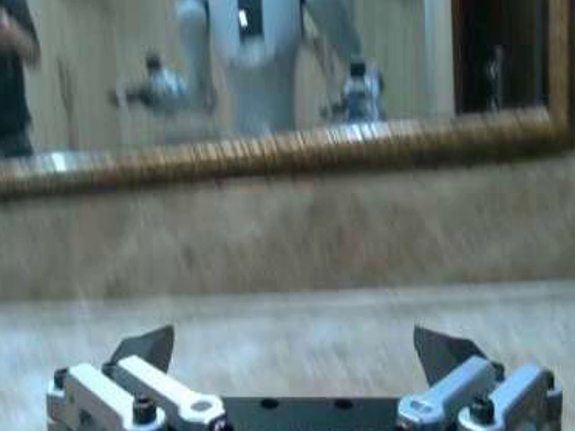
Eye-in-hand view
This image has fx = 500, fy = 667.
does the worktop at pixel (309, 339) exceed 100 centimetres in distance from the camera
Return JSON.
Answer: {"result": false}
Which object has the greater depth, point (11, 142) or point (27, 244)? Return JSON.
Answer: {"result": "point (11, 142)"}
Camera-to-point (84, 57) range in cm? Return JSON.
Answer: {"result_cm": 274.1}
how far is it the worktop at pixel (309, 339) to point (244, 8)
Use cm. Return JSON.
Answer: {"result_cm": 99.2}
